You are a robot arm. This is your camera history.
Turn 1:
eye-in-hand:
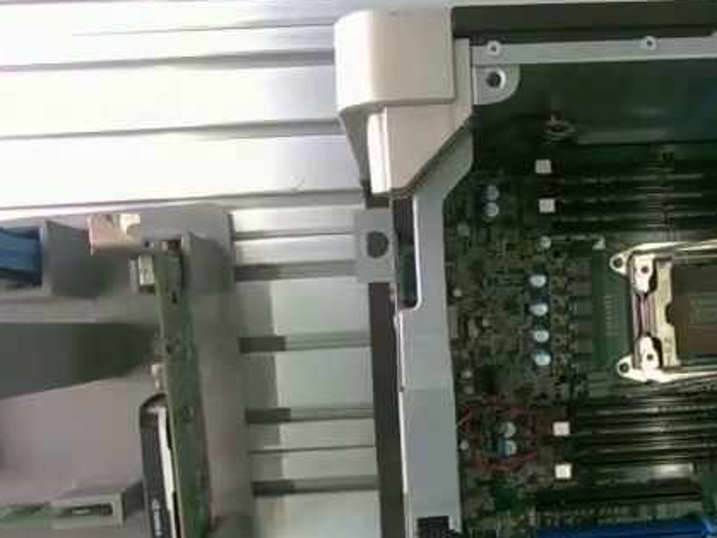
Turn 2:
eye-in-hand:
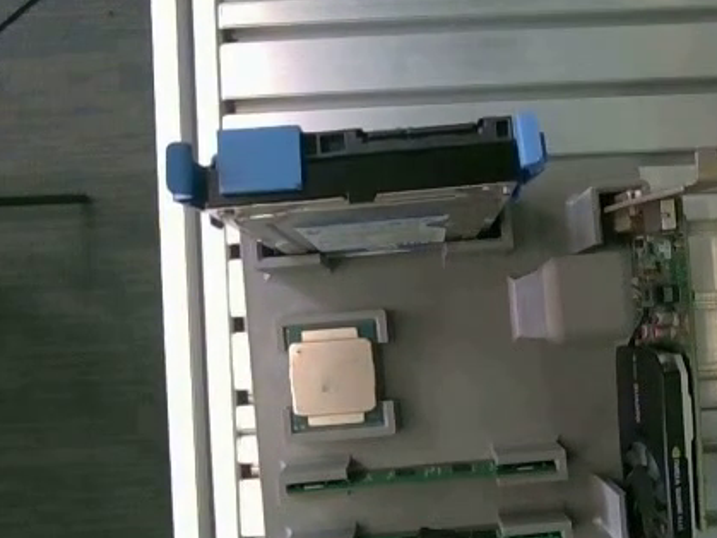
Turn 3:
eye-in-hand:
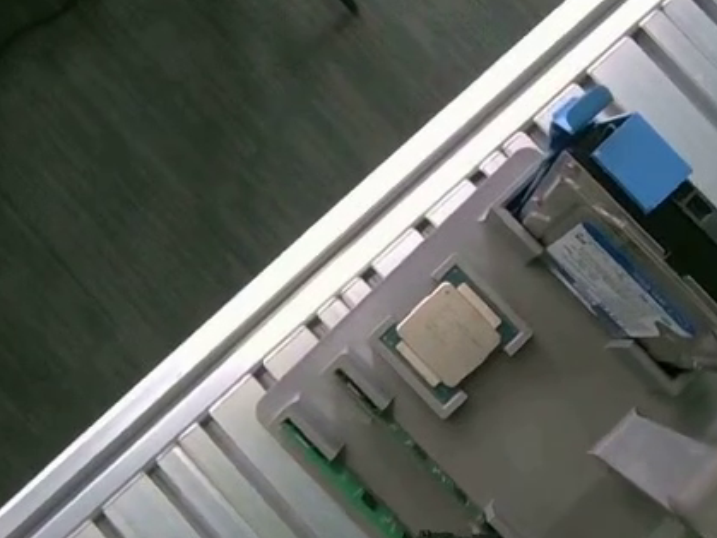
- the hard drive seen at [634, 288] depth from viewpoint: 10.0 inches
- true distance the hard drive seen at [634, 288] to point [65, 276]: 48.0 inches
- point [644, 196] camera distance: 7.9 inches
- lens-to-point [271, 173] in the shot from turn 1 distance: 15.3 inches
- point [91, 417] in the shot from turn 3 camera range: 49.4 inches
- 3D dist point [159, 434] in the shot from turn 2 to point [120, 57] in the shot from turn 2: 27.4 inches
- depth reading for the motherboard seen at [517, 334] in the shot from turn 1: 13.8 inches
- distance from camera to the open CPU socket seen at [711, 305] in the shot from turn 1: 13.5 inches
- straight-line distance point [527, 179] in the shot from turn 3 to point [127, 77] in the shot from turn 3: 46.0 inches
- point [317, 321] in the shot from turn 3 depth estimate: 14.9 inches
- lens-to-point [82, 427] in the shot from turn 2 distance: 49.3 inches
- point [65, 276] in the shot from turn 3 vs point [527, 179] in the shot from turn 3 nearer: Point [527, 179] in the shot from turn 3
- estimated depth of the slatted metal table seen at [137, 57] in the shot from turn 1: 15.7 inches
